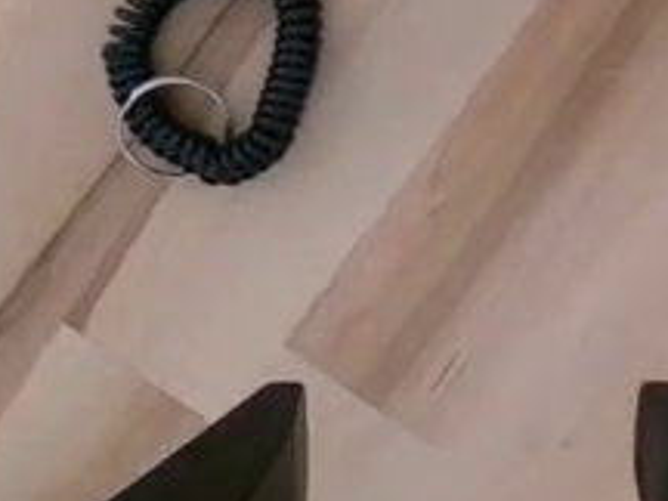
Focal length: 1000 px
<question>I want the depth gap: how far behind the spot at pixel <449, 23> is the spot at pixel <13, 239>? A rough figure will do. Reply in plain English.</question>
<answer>Just about 3 cm.</answer>
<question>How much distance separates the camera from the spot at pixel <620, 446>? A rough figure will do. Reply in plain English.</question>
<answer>Close to 24 cm.</answer>
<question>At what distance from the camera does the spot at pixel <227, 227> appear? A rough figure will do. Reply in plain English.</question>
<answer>Depth: 24 cm.</answer>
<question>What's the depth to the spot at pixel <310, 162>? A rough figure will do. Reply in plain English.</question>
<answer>Depth: 23 cm.</answer>
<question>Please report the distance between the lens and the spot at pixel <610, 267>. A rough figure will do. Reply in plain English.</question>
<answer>The camera is 22 cm from the spot at pixel <610, 267>.</answer>
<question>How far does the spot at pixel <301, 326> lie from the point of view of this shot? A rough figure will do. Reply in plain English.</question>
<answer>That's 24 cm.</answer>
